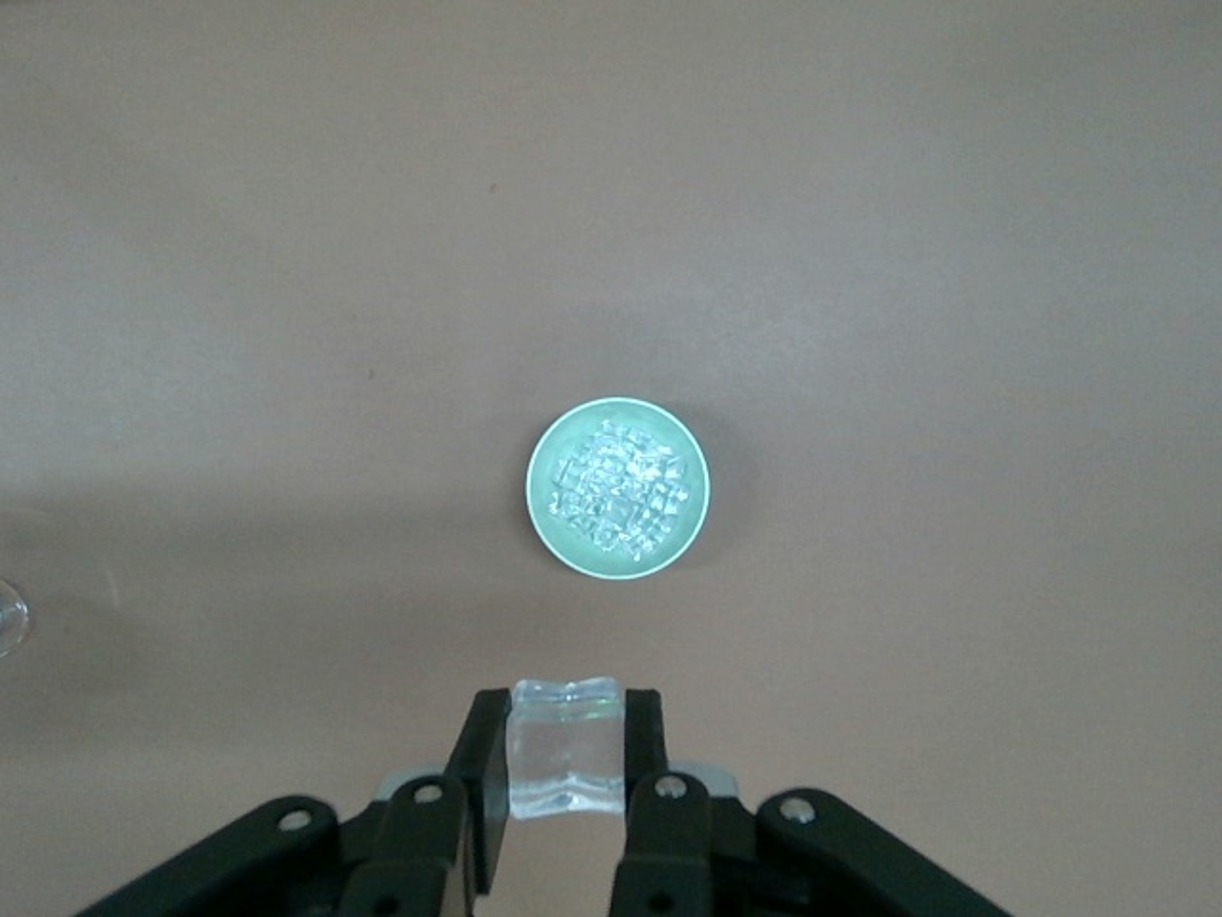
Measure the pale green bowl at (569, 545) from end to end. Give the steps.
Actual size ≈ 13.6 cm
Edges: (526, 488), (709, 488)
Apparent size = 709 − 526 = 183 px
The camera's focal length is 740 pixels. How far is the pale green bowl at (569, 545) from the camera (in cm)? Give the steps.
Depth = focal length × actual size / apparent size = 740 × 13.6 / 183 = 55.0 cm
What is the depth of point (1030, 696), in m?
0.602
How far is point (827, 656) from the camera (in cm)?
60.3
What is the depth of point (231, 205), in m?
0.583
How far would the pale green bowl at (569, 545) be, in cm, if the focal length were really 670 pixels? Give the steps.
Depth = focal length × actual size / apparent size = 670 × 13.6 / 183 = 49.8 cm
